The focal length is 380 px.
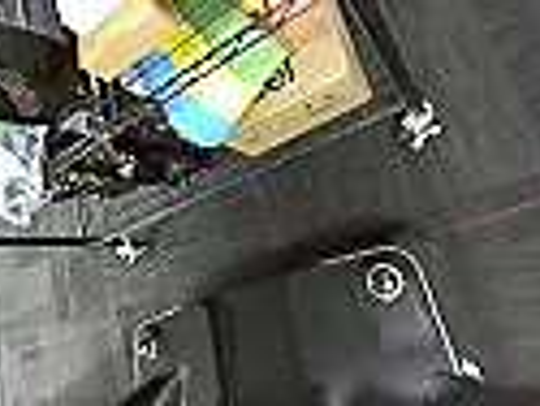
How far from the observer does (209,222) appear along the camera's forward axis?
1.114m

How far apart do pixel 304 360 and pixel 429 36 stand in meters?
0.743

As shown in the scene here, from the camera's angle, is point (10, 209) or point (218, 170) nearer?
point (10, 209)

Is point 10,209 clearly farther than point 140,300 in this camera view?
No

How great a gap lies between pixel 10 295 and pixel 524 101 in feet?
6.242

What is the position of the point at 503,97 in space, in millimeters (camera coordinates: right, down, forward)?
(472, -215, 792)

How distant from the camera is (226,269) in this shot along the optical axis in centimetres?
107.2

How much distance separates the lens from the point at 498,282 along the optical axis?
774 millimetres

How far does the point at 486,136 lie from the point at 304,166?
1.326ft

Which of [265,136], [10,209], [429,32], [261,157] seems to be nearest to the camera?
[10,209]

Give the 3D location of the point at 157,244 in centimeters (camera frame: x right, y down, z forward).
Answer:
(-36.4, 13.3, 120.1)

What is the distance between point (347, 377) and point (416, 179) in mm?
465

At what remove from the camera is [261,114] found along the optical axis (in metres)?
0.651

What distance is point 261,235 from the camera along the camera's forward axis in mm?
1030

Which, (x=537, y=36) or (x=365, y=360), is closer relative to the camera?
(x=365, y=360)

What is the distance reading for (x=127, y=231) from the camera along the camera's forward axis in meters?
1.010

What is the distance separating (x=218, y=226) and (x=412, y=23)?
0.712 meters

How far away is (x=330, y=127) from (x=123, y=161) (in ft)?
1.641

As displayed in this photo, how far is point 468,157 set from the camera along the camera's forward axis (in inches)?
32.00

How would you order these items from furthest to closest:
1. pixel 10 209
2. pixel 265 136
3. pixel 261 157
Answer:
pixel 261 157 → pixel 265 136 → pixel 10 209

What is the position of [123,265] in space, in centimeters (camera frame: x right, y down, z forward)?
(-50.5, 21.6, 126.7)

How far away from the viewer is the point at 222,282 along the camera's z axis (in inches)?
42.34

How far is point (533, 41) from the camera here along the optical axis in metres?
0.773
